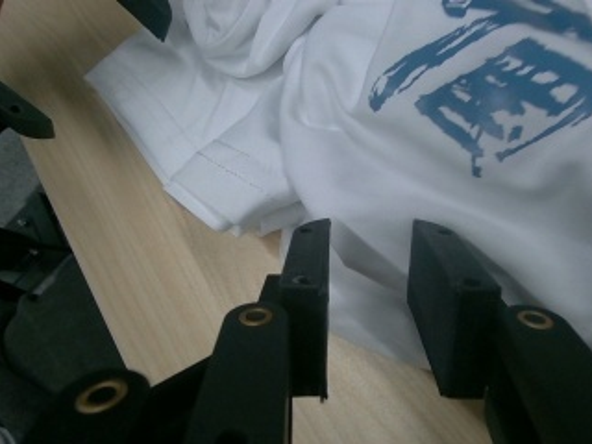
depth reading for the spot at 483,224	0.09 meters
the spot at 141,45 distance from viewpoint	0.25 meters
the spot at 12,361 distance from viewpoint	0.33 meters
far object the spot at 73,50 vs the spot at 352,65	the spot at 73,50
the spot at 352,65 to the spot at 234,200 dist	0.06 meters
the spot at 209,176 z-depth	0.14 meters
